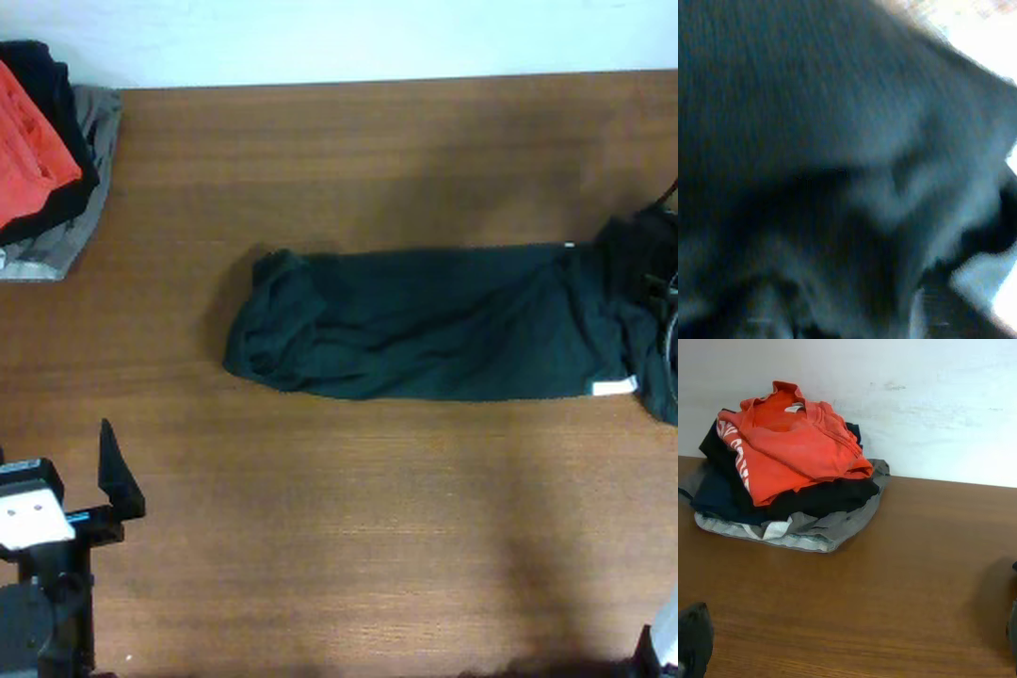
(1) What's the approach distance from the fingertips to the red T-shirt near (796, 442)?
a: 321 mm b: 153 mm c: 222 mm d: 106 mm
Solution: a: 321 mm
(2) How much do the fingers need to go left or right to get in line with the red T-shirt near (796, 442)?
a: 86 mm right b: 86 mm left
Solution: b: 86 mm left
